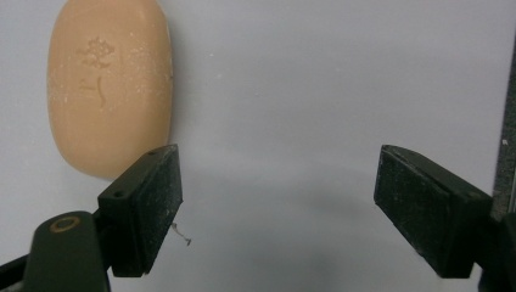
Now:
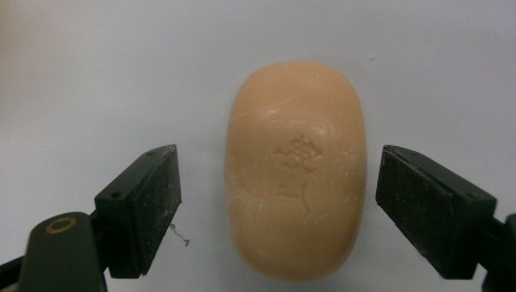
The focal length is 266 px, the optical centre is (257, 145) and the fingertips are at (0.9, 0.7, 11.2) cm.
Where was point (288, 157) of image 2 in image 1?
[86, 55]
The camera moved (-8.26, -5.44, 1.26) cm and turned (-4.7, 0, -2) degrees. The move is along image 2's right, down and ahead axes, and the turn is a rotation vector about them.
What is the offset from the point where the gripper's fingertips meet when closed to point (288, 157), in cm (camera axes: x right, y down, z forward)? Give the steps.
Same point in image 1: (86, 55)
Lens distortion: small
With the camera's turn undone = (86, 55) rotated by (4.7, 0, 2) degrees = (84, 24)
Disparity in x = 84 − 288 = -204 px
Pixels from centre = 84 − 257 = -173 px
Depth = (focal length × move right − pixels from centre × move ahead) / disparity = (266 × (-8.26) − (-173) × 1.26) / (-204) = (-2197.16 − (-217.98)) / (-204) = -1979.18 / (-204) = 9.7 cm
Right of the camera = (x − centre x) × depth / focal length = (288 − 257) × 9.7 / 266 = 1.1 cm
Down from the camera = (y − centre y) × depth / focal length = (157 − 145) × 9.7 / 266 = 0.4 cm
From the fingertips = (right, down, depth) − fingertips = (1.1, 0.4, 9.7) − (0.9, 0.7, 11.2) = (0.2, -0.3, -1.5) cm
Would the fingertips close on that exact spot? yes
